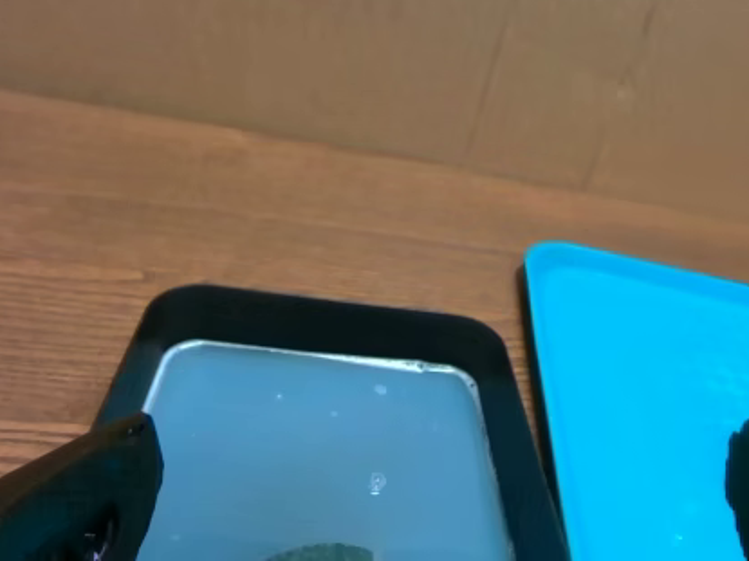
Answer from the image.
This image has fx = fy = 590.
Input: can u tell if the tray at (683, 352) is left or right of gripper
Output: right
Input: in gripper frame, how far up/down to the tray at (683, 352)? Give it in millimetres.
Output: down by 197 mm
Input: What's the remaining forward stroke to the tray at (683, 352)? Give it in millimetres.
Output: 284 mm
